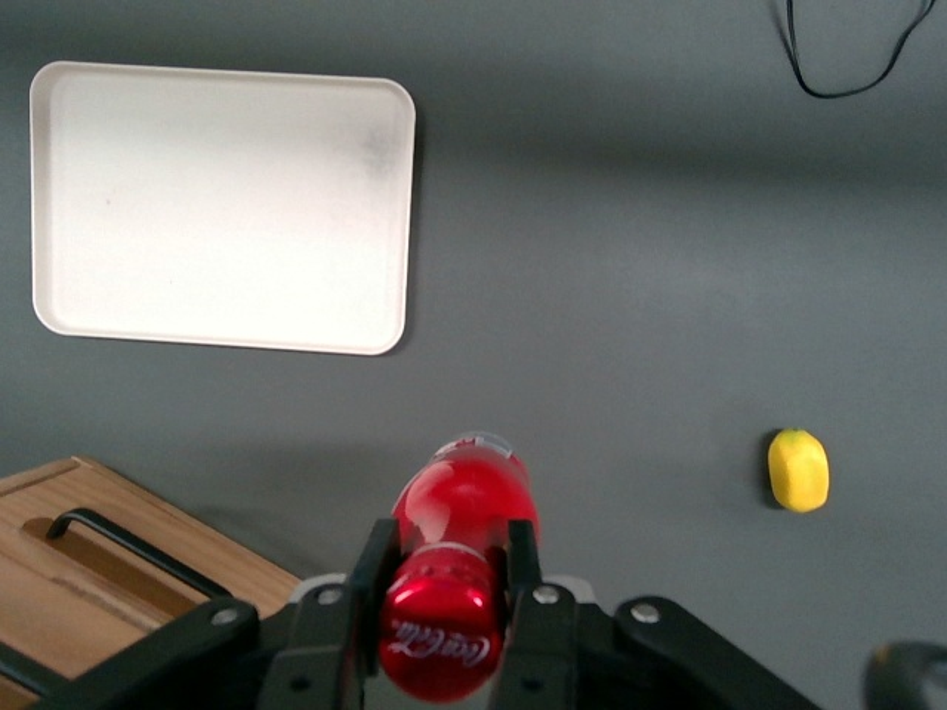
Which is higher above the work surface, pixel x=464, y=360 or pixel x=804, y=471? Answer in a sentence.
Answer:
It's pixel x=804, y=471.
